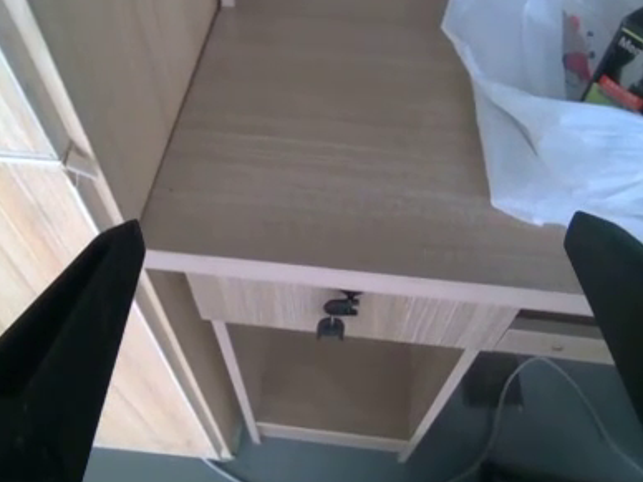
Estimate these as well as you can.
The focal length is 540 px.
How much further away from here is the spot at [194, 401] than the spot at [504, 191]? About 25.6 cm.
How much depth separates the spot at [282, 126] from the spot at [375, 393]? About 44.0 cm.
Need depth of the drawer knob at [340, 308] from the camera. About 43.3 cm.
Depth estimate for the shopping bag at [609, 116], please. About 35.9 cm.
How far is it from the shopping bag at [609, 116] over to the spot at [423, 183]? About 14.1 cm.
